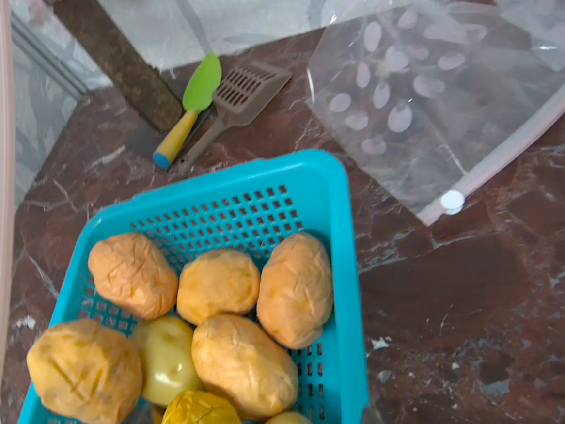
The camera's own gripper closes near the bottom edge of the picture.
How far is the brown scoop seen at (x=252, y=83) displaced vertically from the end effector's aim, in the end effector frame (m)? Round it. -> 0.06 m up in the tool frame.
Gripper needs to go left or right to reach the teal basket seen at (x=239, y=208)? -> For the teal basket seen at (x=239, y=208), it's left.
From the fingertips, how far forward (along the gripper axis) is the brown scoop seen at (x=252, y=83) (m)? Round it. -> 0.42 m along the approach axis.
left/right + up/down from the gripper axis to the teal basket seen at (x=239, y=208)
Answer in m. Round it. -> Move the gripper 0.01 m left and 0.02 m down.
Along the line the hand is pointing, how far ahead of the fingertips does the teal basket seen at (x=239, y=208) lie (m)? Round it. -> That'd be 0.20 m.
